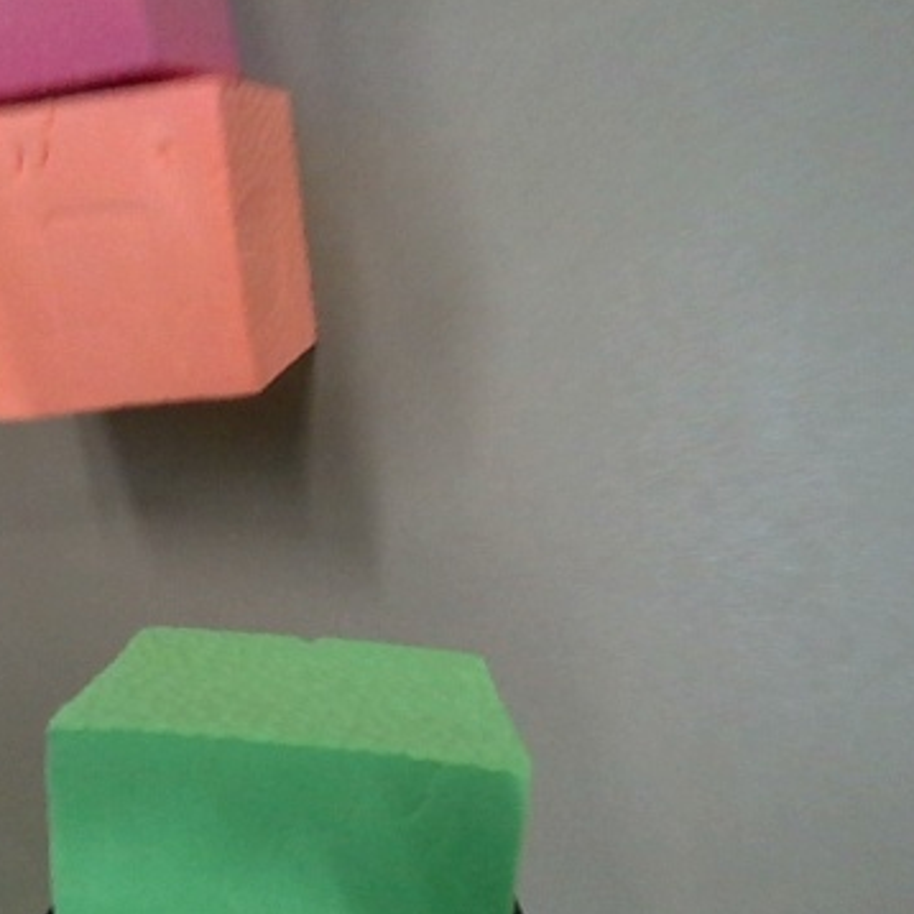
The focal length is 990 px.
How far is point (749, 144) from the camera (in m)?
0.221
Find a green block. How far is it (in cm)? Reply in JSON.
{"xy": [284, 813], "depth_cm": 12.2}
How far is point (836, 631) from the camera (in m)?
0.262
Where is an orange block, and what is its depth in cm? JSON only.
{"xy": [126, 223], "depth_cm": 19.1}
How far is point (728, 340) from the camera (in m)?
0.238
